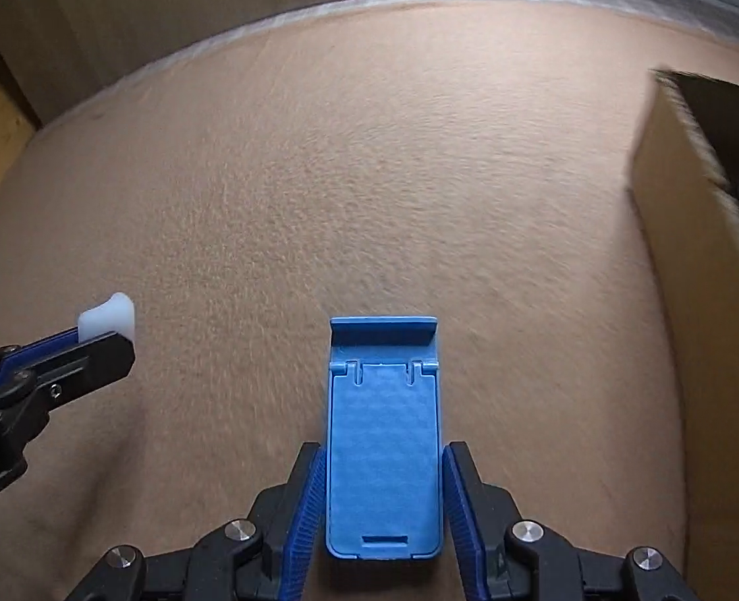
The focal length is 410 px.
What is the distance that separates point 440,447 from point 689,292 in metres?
0.111

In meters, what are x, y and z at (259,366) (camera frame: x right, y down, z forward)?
(-0.046, 0.027, 0.162)

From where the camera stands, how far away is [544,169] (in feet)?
0.572

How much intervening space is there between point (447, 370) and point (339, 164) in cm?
12.2

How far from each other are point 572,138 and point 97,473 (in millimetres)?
296

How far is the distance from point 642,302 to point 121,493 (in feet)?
0.805

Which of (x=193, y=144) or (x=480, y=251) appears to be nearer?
(x=480, y=251)

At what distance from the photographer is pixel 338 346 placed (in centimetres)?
12.9

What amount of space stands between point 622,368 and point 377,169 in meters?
0.144

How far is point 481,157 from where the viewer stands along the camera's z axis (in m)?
0.186

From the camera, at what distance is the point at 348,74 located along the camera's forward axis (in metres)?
0.246

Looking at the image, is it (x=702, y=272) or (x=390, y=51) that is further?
(x=390, y=51)

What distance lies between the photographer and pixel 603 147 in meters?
0.174

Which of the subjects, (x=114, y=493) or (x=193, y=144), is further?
(x=193, y=144)

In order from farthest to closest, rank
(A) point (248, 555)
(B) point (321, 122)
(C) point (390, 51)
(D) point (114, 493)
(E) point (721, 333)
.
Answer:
(C) point (390, 51) > (B) point (321, 122) > (D) point (114, 493) > (E) point (721, 333) > (A) point (248, 555)

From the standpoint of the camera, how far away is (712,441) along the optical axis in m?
0.097

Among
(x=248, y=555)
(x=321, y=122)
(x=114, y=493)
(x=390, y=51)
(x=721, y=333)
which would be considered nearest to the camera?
(x=248, y=555)

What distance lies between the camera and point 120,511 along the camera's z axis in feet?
0.480

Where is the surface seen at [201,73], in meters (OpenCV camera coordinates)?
(-0.156, -0.217, 0.315)

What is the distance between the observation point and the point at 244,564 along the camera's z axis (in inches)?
2.56

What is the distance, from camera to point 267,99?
0.836 feet

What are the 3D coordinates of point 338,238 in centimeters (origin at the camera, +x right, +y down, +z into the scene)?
(-1.4, -2.8, 18.2)

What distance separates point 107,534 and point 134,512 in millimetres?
25
